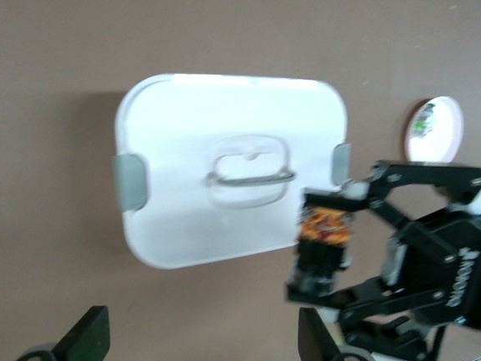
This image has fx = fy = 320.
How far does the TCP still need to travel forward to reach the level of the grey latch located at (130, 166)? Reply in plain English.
The grey latch located at (130, 166): 204 mm.

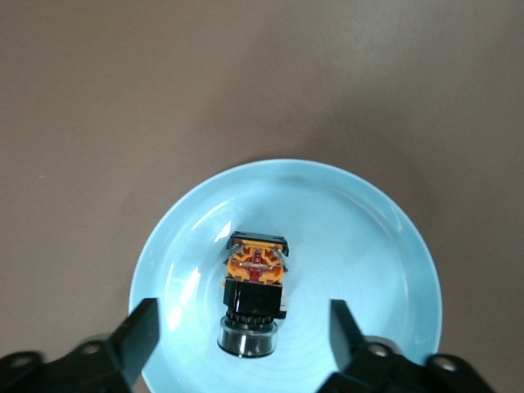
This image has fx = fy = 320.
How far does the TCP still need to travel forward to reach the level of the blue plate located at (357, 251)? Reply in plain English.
The blue plate: 34 mm.

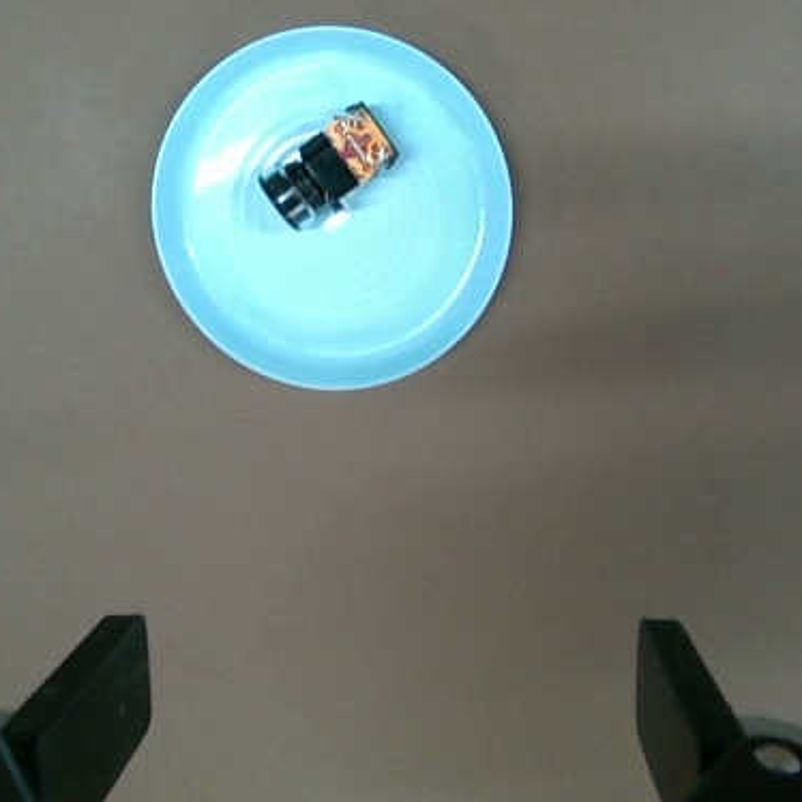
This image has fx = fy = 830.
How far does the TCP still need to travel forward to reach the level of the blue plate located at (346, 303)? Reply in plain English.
The blue plate: 292 mm.

